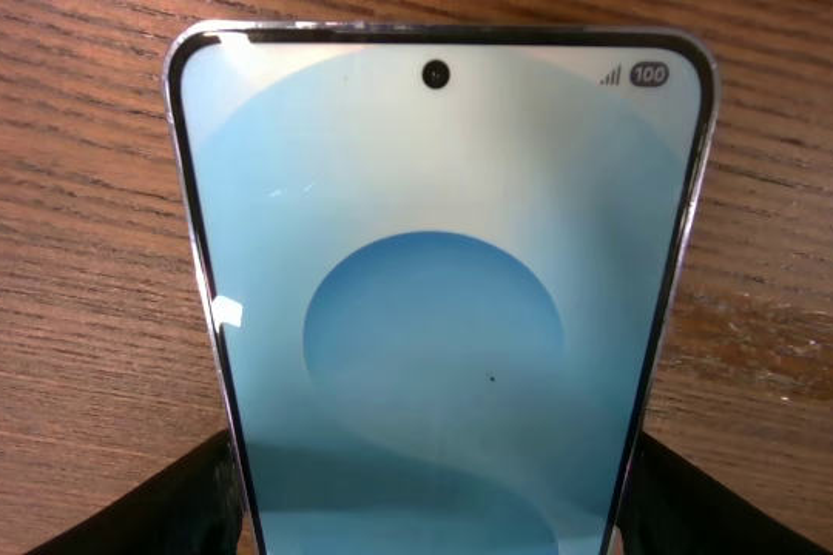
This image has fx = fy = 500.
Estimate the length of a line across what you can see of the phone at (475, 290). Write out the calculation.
True size ≈ 6.9 cm
Edge pixels: (200, 287), (670, 293)
Size in pixels = sqrt((670 - 200)^2 + (293 - 287)^2) = 470 px
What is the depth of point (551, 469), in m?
0.084
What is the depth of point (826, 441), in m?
0.096
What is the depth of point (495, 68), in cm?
6.1
